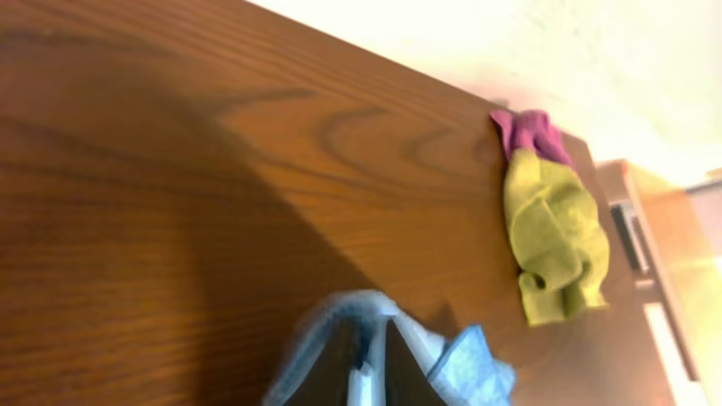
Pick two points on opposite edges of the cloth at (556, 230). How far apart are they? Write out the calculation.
Real span ≈ 21.1 cm
Edges: (541, 159), (574, 314)
Span in pixels = √((574 - 541)² + (314 - 159)²) = 158 px
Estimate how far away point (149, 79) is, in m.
0.21
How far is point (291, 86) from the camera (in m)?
0.28
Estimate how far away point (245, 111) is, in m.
0.25
